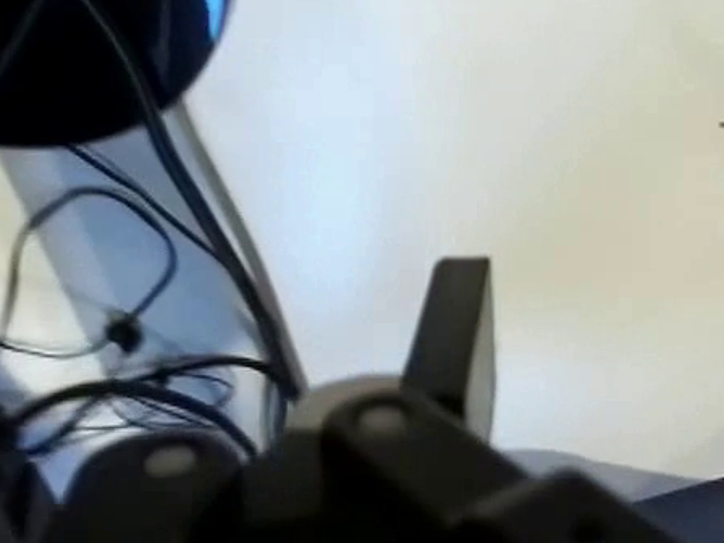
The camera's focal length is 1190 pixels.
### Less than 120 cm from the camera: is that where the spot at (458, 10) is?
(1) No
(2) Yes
(2) Yes

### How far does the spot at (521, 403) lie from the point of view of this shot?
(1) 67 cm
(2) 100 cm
(1) 67 cm

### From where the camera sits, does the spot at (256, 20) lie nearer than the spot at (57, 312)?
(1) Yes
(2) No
(1) Yes

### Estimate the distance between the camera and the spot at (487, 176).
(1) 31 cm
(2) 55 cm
(2) 55 cm

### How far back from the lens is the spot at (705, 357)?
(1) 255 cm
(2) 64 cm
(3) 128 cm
(2) 64 cm

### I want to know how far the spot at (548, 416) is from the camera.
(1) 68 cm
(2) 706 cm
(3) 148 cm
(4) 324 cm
(1) 68 cm

